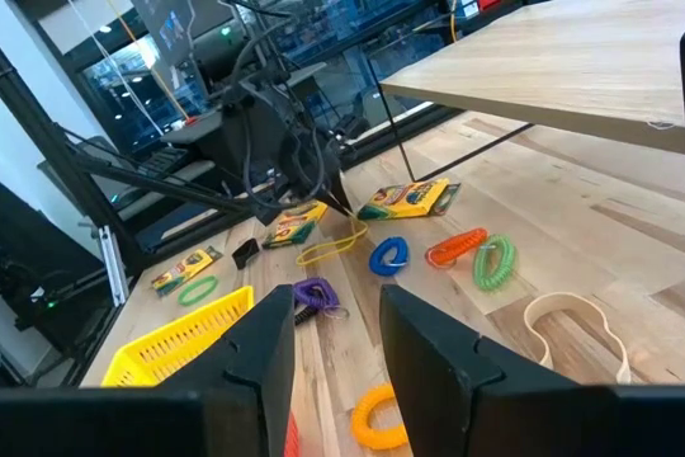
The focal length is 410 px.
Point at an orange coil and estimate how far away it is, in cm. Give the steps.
Location: (444, 253)
Edges: (428, 262), (486, 233)
Size in pixels = √((486 − 428)² + (262 − 233)²) = 65 px
Real size ≈ 5.8 cm
Distance = focal length × real size / size in pixels = 410 × 5.8 / 65 = 36.6 cm
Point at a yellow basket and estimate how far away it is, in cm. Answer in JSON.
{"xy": [151, 357], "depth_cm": 40.5}
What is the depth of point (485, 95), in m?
0.285
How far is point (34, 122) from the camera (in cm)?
64.9
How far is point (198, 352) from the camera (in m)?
0.407
